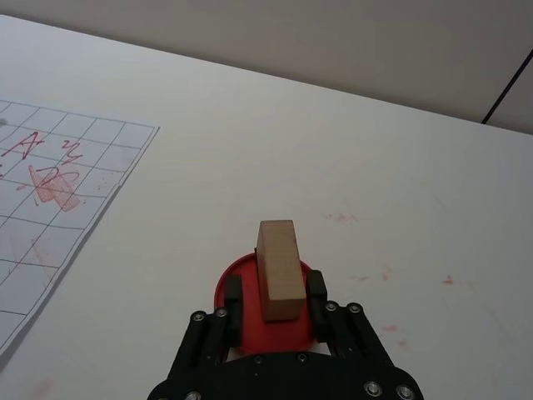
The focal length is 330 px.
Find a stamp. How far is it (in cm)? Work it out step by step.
Position in the image: (276, 262)
Endpoints: (274, 220), (285, 320)
Apparent size = √((285 - 274)² + (320 - 220)²) = 101 px
True size ≈ 5.1 cm
Distance from the camera = focal length × true size / apparent size = 330 × 5.1 / 101 = 16.7 cm
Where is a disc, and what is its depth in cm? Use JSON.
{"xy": [266, 334], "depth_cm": 16.4}
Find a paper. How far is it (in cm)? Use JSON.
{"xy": [50, 242], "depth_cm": 21.1}
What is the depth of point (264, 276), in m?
0.166
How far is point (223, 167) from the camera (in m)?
0.272
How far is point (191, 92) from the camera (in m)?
0.332
